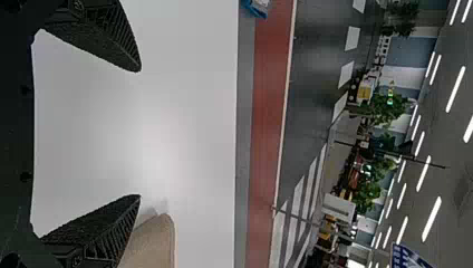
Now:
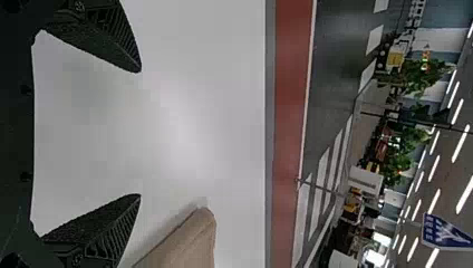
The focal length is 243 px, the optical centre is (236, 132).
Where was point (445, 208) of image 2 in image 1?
[412, 236]
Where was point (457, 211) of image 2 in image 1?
[423, 239]
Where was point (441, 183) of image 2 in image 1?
[408, 211]
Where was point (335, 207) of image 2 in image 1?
[309, 235]
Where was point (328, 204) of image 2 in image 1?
[303, 232]
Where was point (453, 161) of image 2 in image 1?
[417, 190]
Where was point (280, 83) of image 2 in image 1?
[257, 114]
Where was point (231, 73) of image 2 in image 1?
[203, 132]
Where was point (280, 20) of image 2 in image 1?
[258, 56]
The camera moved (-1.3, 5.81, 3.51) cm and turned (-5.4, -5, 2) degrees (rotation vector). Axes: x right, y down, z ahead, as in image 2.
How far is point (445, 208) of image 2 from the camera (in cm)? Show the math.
In image 1: (412, 236)
Lens distortion: small
Without the rotation = (412, 236) rotated by (5.4, 5, -2) degrees = (443, 209)
Parallax in x = 443 - 445 = -2 px, too small to triangulate
Depth ≈ 649.1 cm
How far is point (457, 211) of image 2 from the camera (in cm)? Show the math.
In image 1: (423, 239)
Lens distortion: small
Without the rotation = (423, 239) rotated by (5.4, 5, -2) degrees = (455, 212)
Parallax in x = 455 - 457 = -2 px, too small to triangulate
Depth ≈ 564.2 cm
